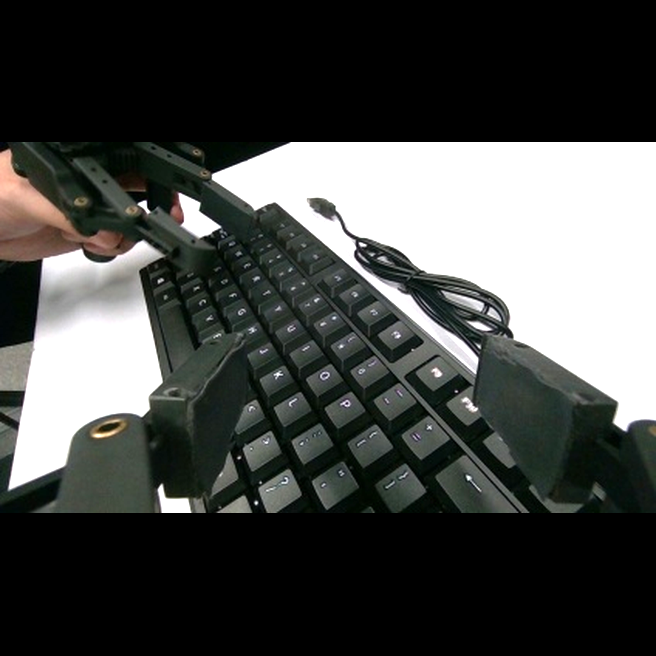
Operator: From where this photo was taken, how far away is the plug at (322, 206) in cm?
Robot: approx. 29.4cm
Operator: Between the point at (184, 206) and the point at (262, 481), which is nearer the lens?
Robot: the point at (262, 481)
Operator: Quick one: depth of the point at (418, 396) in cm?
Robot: approx. 14.3cm
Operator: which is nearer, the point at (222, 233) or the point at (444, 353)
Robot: the point at (444, 353)
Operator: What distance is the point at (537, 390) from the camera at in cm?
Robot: approx. 7.1cm
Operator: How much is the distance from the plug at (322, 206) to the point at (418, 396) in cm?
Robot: approx. 20.7cm
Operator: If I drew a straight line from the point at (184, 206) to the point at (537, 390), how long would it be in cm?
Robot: approx. 38.9cm
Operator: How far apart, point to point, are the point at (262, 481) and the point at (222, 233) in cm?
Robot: approx. 20.6cm
